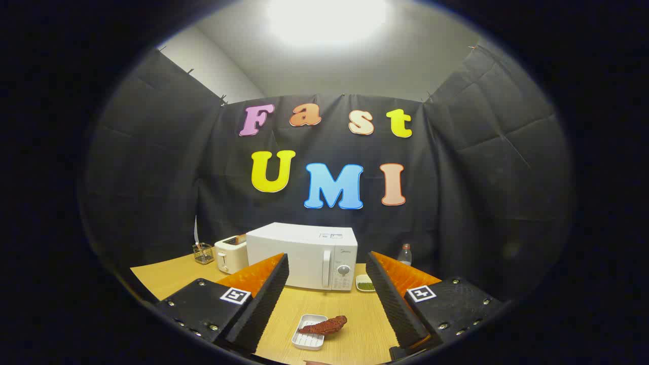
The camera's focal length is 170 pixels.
Distance between the point at (403, 89) and the closed microwave @ (303, 255) please
Tell me briefly.
299.2 centimeters
Has the point at (212, 165) got more than 200 centimeters of space between it and the camera?
No
Depth to the closed microwave @ (303, 255), please. Tell me briefly.
49.8 centimeters or so.
Tell me the distance from the viewpoint to the point at (334, 120). Tell me briefly.
Maybe 106.9 centimeters.
How much farther from the camera is the point at (460, 216) than the point at (199, 262)? Answer in a sentence.
The point at (460, 216) is 12.5 centimeters farther back.
